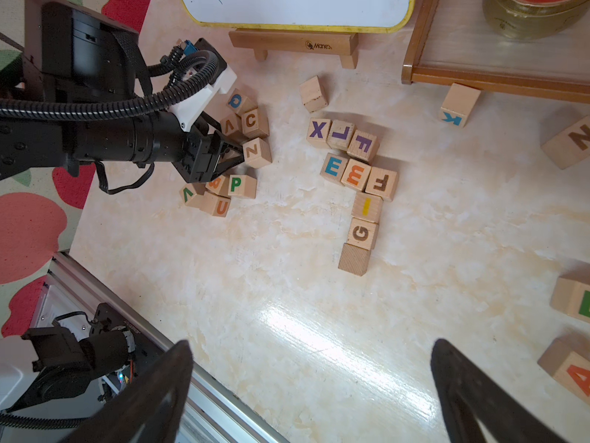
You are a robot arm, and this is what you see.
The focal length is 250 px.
[INFO] depth gap the point at 263,303 vs the point at 415,219: 75 mm.
[INFO] further back: the point at 179,35 or the point at 320,176: The point at 179,35.
[INFO] the point at 569,137 camera depth: 213 mm.
